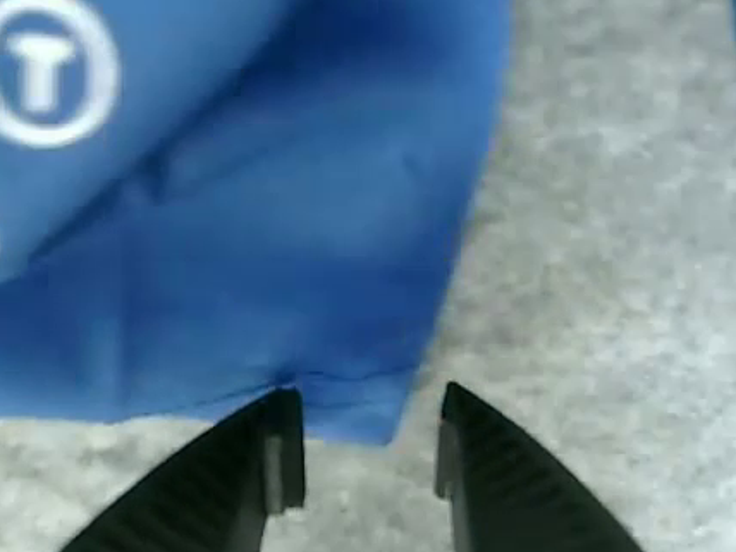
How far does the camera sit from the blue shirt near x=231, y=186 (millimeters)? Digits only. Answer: 114
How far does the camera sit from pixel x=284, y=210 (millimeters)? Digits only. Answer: 117
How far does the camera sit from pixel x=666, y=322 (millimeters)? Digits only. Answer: 134
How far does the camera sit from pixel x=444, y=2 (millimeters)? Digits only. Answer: 103
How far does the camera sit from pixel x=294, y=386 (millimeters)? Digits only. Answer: 133
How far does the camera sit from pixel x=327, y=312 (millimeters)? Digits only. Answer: 126
